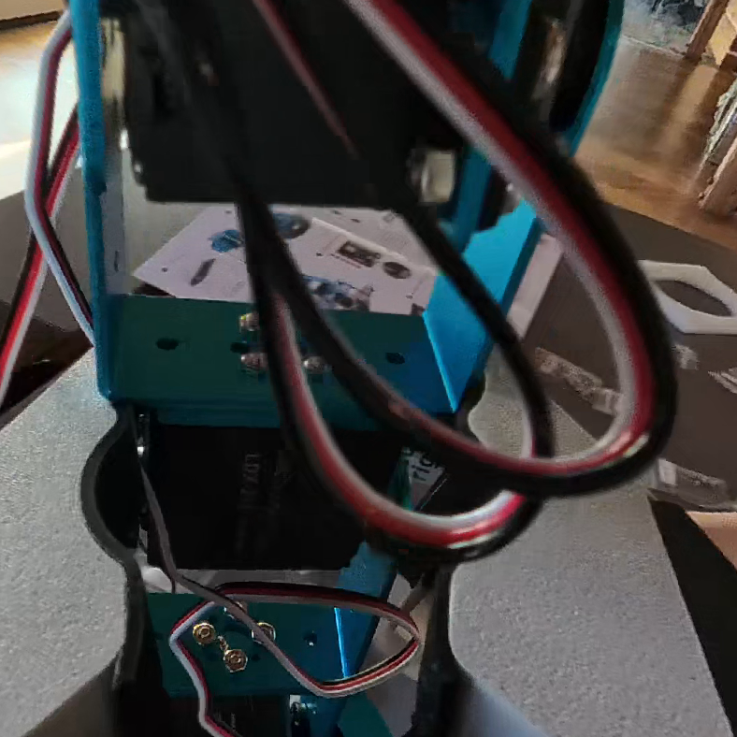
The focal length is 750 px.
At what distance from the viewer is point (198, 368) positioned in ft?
0.363

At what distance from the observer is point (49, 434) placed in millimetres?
100

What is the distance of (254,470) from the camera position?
0.121m

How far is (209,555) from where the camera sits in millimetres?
133

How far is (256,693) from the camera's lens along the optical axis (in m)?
0.178

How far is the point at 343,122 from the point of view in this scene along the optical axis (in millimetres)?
71

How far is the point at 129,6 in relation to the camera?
67 mm

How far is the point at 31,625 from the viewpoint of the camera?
72 millimetres
